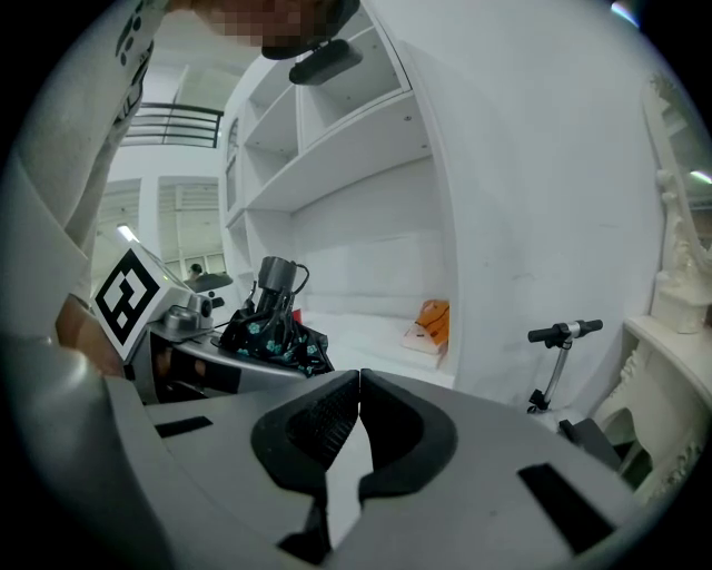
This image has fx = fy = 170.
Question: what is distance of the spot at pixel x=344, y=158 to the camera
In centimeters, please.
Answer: Depth: 45.1 centimeters.

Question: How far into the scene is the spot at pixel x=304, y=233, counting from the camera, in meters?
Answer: 0.842 meters, roughly.

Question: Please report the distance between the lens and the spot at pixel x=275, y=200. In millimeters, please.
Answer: Depth: 677 millimeters.

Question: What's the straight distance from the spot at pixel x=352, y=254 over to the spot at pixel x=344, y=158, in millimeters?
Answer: I'd say 364 millimeters.

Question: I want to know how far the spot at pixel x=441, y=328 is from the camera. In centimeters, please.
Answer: The depth is 36.6 centimeters.

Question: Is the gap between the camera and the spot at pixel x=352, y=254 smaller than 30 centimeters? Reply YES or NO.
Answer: NO.

